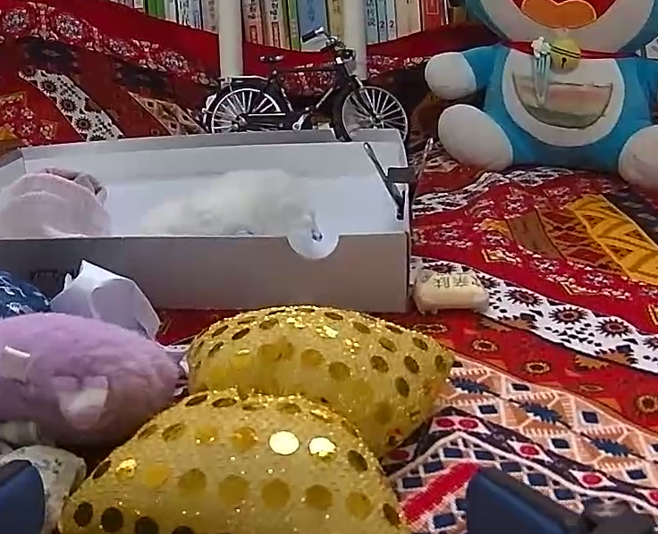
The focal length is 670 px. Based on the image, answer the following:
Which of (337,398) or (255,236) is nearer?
(337,398)

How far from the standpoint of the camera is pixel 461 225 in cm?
36.3

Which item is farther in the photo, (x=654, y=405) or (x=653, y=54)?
(x=653, y=54)

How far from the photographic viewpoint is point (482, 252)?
12.68 inches

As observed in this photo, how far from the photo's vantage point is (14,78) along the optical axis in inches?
21.92

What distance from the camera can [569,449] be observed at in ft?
0.610

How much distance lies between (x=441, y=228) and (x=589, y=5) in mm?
218

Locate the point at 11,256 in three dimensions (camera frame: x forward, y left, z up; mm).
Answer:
(276, 142, 6)

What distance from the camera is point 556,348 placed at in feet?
0.800

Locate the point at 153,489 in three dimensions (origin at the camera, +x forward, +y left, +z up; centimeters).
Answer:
(13.0, 3.6, -4.7)

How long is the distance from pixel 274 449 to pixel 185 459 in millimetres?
19

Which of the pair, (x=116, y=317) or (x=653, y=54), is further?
(x=653, y=54)

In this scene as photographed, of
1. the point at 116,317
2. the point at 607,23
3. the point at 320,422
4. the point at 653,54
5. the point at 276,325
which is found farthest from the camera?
the point at 653,54

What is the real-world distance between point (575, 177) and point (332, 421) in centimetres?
39.3

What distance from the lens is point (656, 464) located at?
17.7 centimetres

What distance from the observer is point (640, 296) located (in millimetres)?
285

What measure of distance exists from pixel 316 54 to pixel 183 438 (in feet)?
1.668

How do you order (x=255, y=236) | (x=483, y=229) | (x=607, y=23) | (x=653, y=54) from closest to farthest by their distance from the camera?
1. (x=255, y=236)
2. (x=483, y=229)
3. (x=607, y=23)
4. (x=653, y=54)

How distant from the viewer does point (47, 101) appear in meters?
0.568

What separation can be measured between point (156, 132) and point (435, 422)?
1.568 ft

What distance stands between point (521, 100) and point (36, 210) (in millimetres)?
359

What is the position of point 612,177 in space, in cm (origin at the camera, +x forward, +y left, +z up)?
(48.0, -22.0, 7.1)

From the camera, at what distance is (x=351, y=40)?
565 mm
